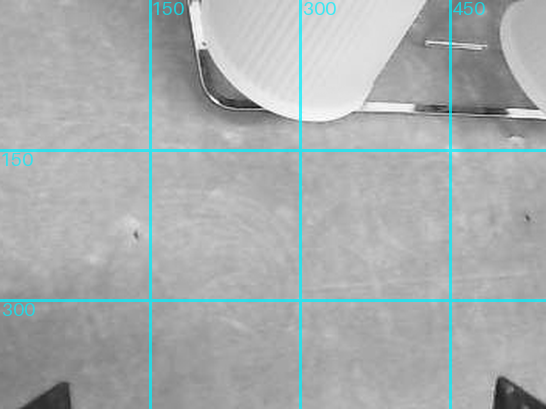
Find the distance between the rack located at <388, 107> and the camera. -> 37.6 cm.
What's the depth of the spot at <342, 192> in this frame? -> 34.5 cm.
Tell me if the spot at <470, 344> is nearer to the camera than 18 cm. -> No.
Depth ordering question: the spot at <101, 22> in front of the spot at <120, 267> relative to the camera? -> No.
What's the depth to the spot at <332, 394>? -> 30.0 cm.
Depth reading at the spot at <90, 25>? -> 33.0 cm.
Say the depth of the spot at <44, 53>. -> 31.5 cm.
